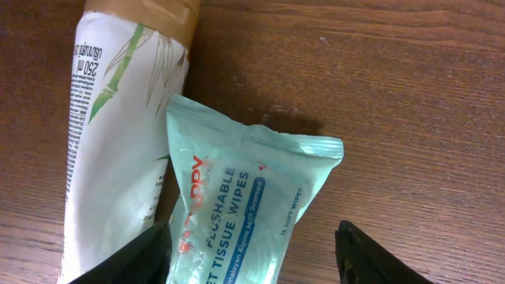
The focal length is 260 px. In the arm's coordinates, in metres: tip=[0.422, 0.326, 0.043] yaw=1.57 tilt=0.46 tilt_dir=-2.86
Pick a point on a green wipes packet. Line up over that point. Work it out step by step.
Green wipes packet: pixel (253, 170)
Going straight down, the gripper lands at: (252, 229)
Offset right in the image ≈ 0.001 m
Offset up in the image ≈ 0.023 m
Image right, in the arm's axes = (cos(yaw), sin(yaw)) = (cos(1.57), sin(1.57)) = (0.001, 1.000)
Image up, in the arm's axes = (-sin(yaw), cos(yaw)) = (-1.000, 0.001)
Move = offset right × image right + offset up × image up = 0.001 × (0.001, 1.000) + 0.023 × (-1.000, 0.001) = (-0.023, 0.001) m
Target = tip + move = (0.422, 0.326) + (-0.023, 0.001) = (0.399, 0.327) m
Length of the move = √((-0.023)² + 0.001²) = 0.023 m
Lined up before the move (within 0.02 m)? 0.023 ≥ 0.02, so no
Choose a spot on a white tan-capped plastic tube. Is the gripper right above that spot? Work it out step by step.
White tan-capped plastic tube: pixel (130, 60)
Going straight down, the gripper lands at: (252, 229)
Offset right in the image ≈ -0.049 m
Offset up in the image ≈ 0.067 m
Image right, in the arm's axes = (cos(yaw), sin(yaw)) = (cos(1.57), sin(1.57)) = (0.001, 1.000)
Image up, in the arm's axes = (-sin(yaw), cos(yaw)) = (-1.000, 0.001)
Move = offset right × image right + offset up × image up = -0.049 × (0.001, 1.000) + 0.067 × (-1.000, 0.001) = (-0.067, -0.049) m
Target = tip + move = (0.422, 0.326) + (-0.067, -0.049) = (0.355, 0.277) m
Length of the move = √((-0.067)² + (-0.049)²) = 0.083 m
Lined up (within 0.02 m)? 0.083 ≥ 0.02, so no
